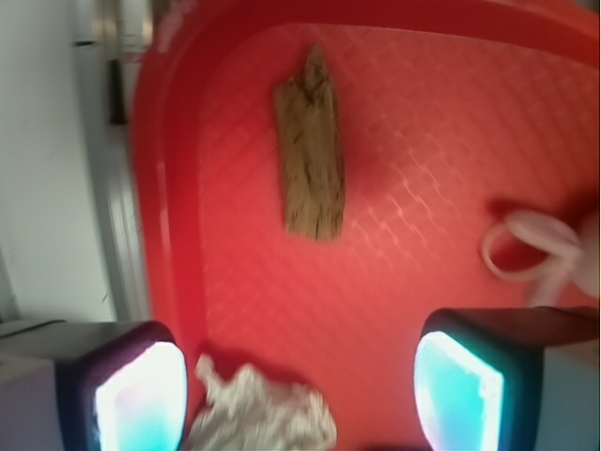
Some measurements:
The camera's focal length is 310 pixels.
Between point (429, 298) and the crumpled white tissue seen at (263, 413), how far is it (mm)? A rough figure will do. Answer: 94 millimetres
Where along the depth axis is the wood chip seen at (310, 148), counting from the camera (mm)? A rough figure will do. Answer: 112 millimetres
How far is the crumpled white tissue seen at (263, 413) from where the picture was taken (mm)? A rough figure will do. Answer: 141 millimetres
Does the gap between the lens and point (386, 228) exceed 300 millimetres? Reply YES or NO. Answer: NO
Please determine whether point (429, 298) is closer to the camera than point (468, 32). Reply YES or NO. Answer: NO
